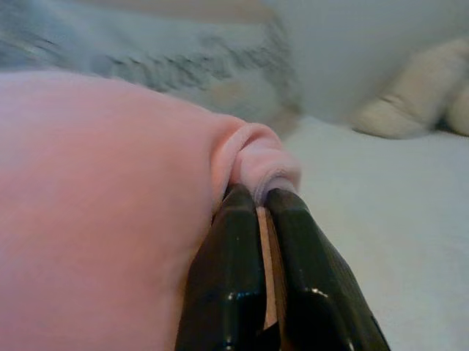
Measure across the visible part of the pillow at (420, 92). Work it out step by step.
Actual size ≈ 16.9 cm
Edges: (401, 74), (441, 113)
Apparent size = √((441 − 401)² + (113 − 74)²) = 56 px
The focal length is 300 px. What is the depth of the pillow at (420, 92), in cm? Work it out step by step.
Depth = focal length × actual size / apparent size = 300 × 16.9 / 56 = 90.5 cm
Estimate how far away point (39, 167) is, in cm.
7.3
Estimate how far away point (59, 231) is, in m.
0.07
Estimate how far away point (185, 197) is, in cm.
8.2
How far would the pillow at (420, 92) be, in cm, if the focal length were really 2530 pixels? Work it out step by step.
Depth = focal length × actual size / apparent size = 2530 × 16.9 / 56 = 763.5 cm
